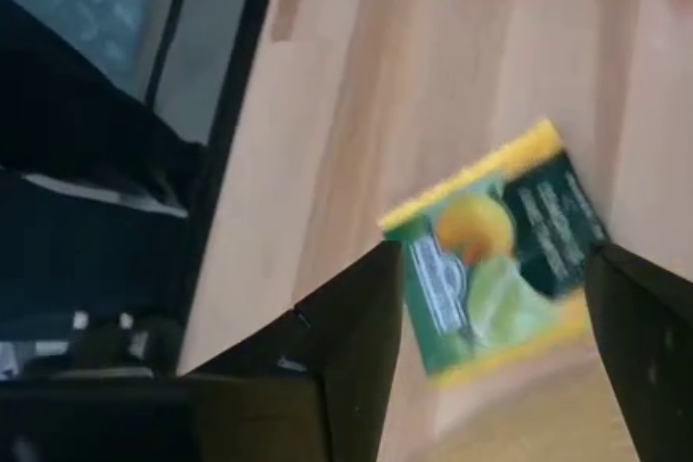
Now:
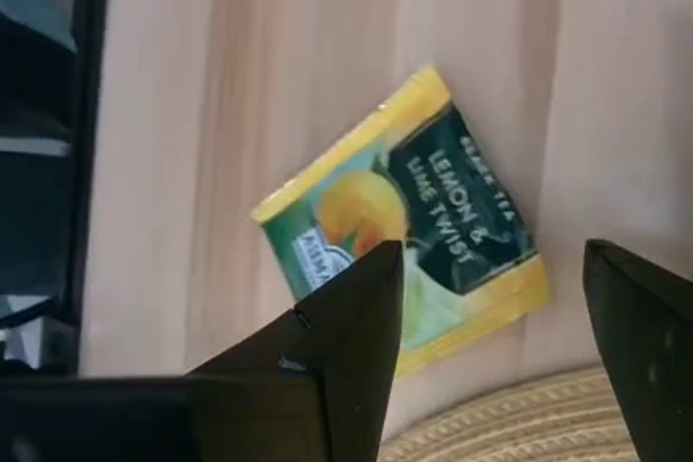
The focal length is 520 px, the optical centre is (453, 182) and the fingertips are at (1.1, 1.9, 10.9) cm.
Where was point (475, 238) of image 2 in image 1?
[569, 253]
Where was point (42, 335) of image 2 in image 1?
[153, 331]
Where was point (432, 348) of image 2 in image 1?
[523, 348]
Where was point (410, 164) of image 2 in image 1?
[521, 193]
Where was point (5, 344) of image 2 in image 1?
[125, 334]
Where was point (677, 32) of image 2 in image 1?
out of view
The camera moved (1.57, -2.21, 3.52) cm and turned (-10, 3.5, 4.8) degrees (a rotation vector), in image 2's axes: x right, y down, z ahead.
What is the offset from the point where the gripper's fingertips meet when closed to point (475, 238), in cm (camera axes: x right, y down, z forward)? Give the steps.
In image 1: (569, 253)
Lens distortion: small
Corrected for the turn = (569, 253) rotated by (10, -3.5, -4.8) degrees = (537, 153)
Parallax in y = 153 - 238 = -85 px
Pixels from centre = 153 - 182 = -29 px
Depth = (focal length · move down - pixels from centre · move ahead) / parallax = (520 · (-2.21) - (-29) · 3.52) / (-85) = (-1149.2 - (-102.08)) / (-85) = -1047.12 / (-85) = 12.3 cm
Right of the camera = (x - centre x) · depth / focal length = (475 - 453) · 12.3 / 520 = 0.5 cm
Down from the camera = (y - centre y) · depth / focal length = (238 - 182) · 12.3 / 520 = 1.3 cm
Offset = (right, down, depth) - fingertips = (0.5, 1.3, 12.3) - (1.1, 1.9, 10.9) = (-0.6, -0.6, 1.4) cm
Would closing now pinch that exact spot? no
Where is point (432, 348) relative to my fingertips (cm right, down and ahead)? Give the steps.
In image 1: (523, 348)
Lens distortion: small
Corrected for the turn = (523, 348) rotated by (10, -3.5, -4.8) degrees = (498, 247)
Parallax in y = 247 - 348 = -101 px
Pixels from centre = 247 - 182 = 65 px
Depth = (focal length · move down - pixels from centre · move ahead) / parallax = (520 · (-2.21) - 65 · 3.52) / (-101) = (-1149.2 - 228.8) / (-101) = -1378 / (-101) = 13.6 cm
Right of the camera = (x - centre x) · depth / focal length = (432 - 453) · 13.6 / 520 = -0.5 cm
Down from the camera = (y - centre y) · depth / focal length = (348 - 182) · 13.6 / 520 = 4.3 cm
Offset = (right, down, depth) - fingertips = (-0.5, 4.3, 13.6) - (1.1, 1.9, 10.9) = (-1.6, 2.4, 2.7) cm
Would closing now pinch that exact spot? no
